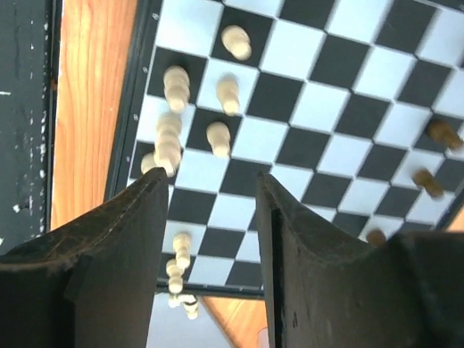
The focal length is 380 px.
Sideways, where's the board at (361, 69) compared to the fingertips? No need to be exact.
10 cm right
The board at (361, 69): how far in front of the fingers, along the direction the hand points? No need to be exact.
13 cm
